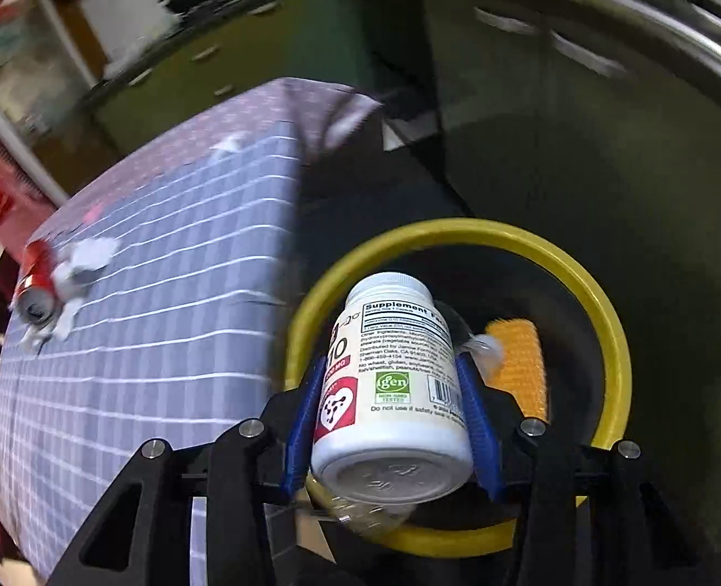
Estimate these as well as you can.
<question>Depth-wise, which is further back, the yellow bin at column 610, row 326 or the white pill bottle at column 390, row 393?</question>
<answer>the yellow bin</answer>
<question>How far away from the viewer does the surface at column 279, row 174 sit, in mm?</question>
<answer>~266 mm</answer>
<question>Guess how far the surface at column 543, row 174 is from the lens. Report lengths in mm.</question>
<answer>~521 mm</answer>
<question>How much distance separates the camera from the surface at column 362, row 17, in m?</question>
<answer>~0.943 m</answer>
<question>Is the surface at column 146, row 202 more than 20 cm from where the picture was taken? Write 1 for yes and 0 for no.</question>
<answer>1</answer>
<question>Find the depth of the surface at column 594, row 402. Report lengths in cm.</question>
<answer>~18.4 cm</answer>
